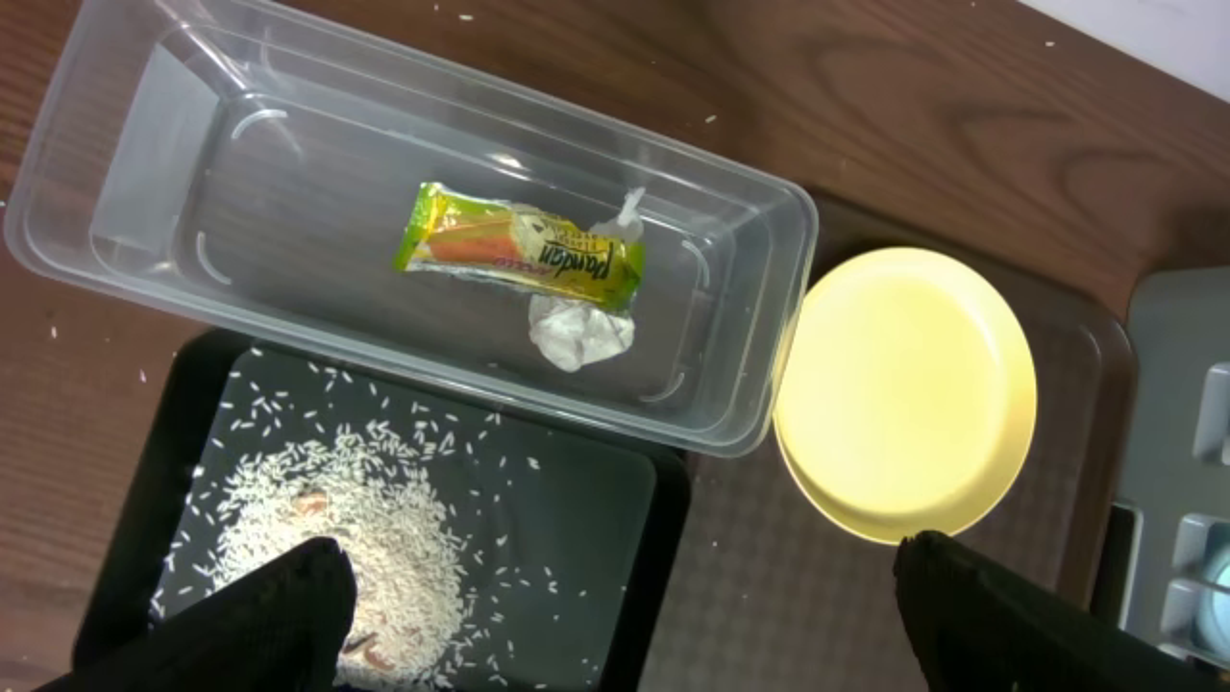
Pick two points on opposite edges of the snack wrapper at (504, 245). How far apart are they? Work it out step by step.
Physical size ≈ 13.6 cm
Edges: (408, 225), (643, 275)
Size in the image = √((643 − 408)² + (275 − 225)²) = 240 px
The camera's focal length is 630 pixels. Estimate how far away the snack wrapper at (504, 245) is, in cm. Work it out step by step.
Depth = focal length × physical size ÷ size in the image = 630 × 13.6 ÷ 240 = 35.7 cm
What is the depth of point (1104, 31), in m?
0.452
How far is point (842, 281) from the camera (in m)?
0.402
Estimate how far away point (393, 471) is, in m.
0.356
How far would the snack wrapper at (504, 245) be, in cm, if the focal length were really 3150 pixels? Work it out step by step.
Depth = focal length × physical size ÷ size in the image = 3150 × 13.6 ÷ 240 = 178.5 cm
